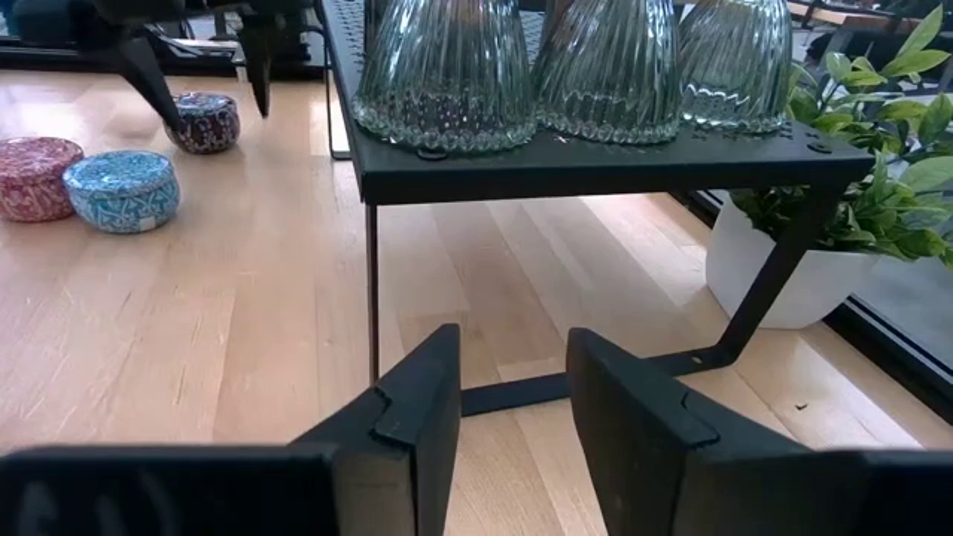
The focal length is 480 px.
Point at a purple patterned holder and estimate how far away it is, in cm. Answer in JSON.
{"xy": [206, 136], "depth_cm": 42.2}
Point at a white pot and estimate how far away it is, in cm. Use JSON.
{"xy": [828, 276], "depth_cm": 27.9}
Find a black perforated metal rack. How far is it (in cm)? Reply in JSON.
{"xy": [560, 166], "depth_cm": 16.2}
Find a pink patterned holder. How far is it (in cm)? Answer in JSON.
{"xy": [37, 158], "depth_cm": 31.9}
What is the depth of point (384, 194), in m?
0.146
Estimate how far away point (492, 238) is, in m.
0.373
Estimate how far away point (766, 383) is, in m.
0.279
